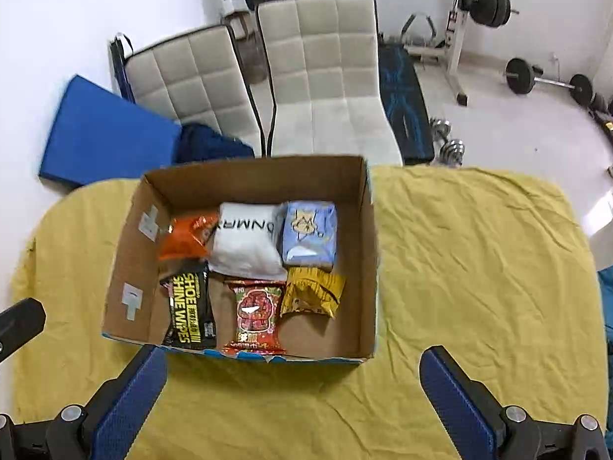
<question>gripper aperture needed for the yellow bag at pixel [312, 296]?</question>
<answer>7 cm</answer>
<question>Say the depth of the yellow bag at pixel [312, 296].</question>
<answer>37 cm</answer>
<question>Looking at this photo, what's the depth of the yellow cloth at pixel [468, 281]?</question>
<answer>40 cm</answer>
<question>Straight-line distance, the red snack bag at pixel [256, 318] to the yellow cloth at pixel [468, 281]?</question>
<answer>31 cm</answer>
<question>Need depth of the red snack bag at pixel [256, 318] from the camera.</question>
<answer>39 cm</answer>
